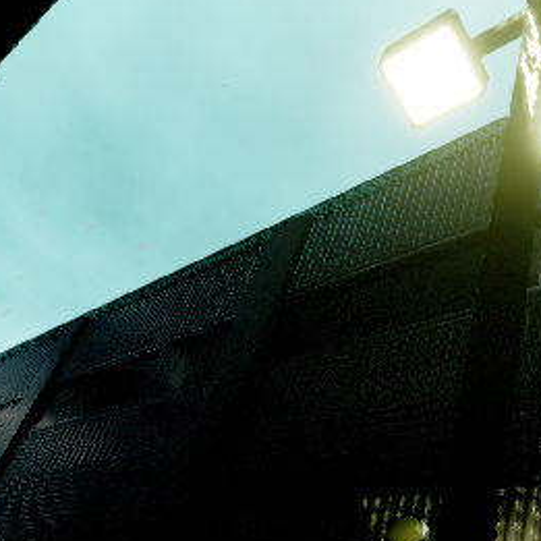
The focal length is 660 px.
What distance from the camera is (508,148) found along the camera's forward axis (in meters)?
4.49

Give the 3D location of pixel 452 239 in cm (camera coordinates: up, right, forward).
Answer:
(33, 273, 1085)

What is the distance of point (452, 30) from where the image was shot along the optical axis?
5.95 metres

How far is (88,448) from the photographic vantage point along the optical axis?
1334 centimetres

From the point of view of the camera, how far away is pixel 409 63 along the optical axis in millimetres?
6217

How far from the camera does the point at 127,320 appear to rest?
675 inches

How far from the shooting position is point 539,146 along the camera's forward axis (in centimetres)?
451

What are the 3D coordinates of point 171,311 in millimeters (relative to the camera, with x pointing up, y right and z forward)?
(-1082, -2400, 15731)

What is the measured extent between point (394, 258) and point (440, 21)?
5783 mm

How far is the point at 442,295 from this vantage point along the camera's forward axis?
10.2 m

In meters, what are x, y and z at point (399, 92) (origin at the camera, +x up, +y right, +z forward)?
(1.44, 1.07, 6.40)

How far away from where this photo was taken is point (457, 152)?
12619 mm

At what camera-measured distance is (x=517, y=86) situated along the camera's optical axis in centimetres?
501

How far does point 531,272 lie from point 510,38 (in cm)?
424
